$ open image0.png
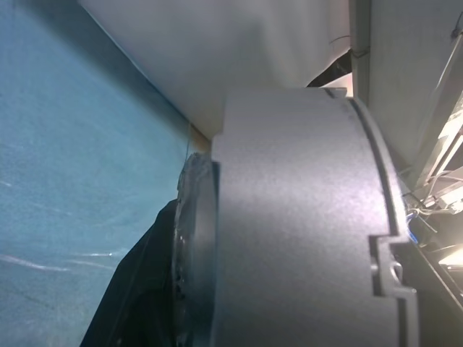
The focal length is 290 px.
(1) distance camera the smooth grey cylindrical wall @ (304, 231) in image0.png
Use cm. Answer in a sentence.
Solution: Seen from the camera, the smooth grey cylindrical wall @ (304, 231) in image0.png lies at a depth of 5.8cm.
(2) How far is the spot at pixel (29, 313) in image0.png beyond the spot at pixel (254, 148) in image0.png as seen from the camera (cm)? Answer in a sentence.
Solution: The spot at pixel (29, 313) in image0.png is farther from the camera than the spot at pixel (254, 148) in image0.png by 7.8cm.
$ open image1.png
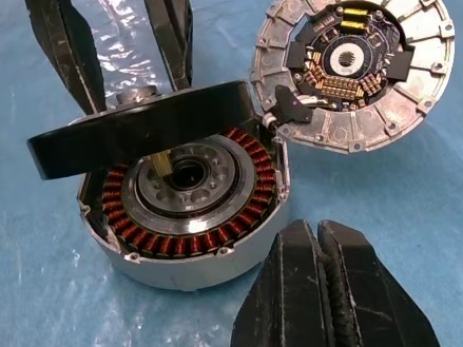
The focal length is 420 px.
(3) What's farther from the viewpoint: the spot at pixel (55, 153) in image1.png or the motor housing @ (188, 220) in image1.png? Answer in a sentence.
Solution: In terms of distance to the camera, between the spot at pixel (55, 153) in image1.png and the motor housing @ (188, 220) in image1.png the larger belongs to the motor housing @ (188, 220) in image1.png.
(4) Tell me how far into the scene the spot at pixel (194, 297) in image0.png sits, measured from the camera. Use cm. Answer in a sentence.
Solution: From the lens, the spot at pixel (194, 297) in image0.png is about 6.3cm away.
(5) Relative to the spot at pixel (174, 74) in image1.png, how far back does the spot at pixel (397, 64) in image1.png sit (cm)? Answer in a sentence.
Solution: Along the optical axis, the spot at pixel (397, 64) in image1.png is offset behind the spot at pixel (174, 74) in image1.png by 2.6cm.
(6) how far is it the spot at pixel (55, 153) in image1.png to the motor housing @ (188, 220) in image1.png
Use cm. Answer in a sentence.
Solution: Going straight from the spot at pixel (55, 153) in image1.png to the motor housing @ (188, 220) in image1.png covers 6.0cm.
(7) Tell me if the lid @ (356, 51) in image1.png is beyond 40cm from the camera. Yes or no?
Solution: No.
